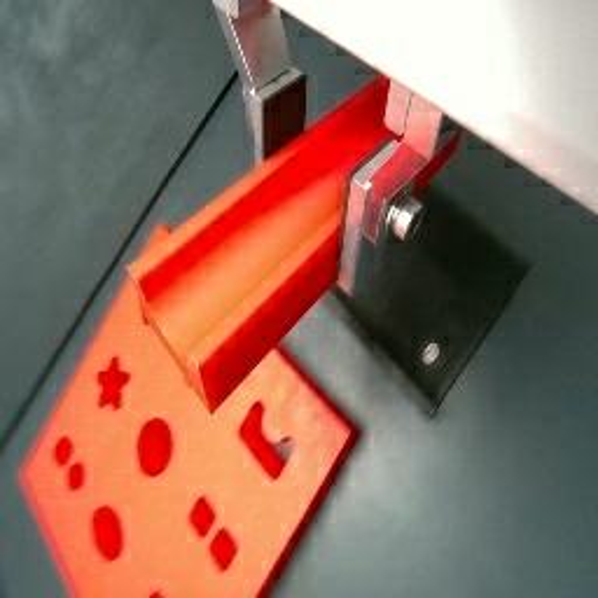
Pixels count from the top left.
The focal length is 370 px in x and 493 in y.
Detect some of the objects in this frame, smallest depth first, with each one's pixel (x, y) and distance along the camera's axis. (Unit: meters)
black metal plate: [428, 300]; 0.294 m
red board with holes: [136, 489]; 0.305 m

